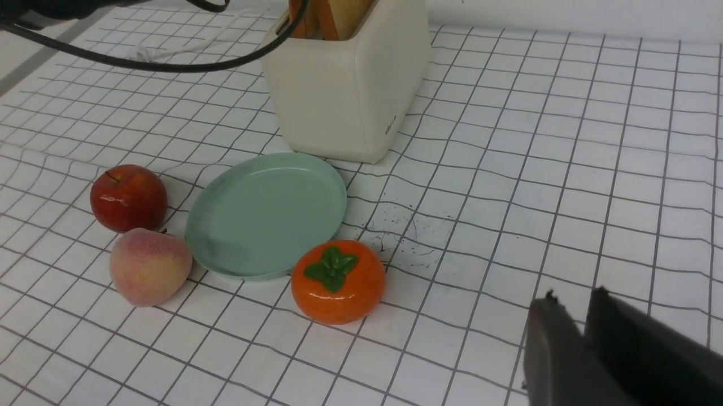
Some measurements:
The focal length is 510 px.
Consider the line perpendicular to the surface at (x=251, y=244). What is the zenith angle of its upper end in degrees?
1
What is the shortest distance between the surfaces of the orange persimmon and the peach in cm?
13.1
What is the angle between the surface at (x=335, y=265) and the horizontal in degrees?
2
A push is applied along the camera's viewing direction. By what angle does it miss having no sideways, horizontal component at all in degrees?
44
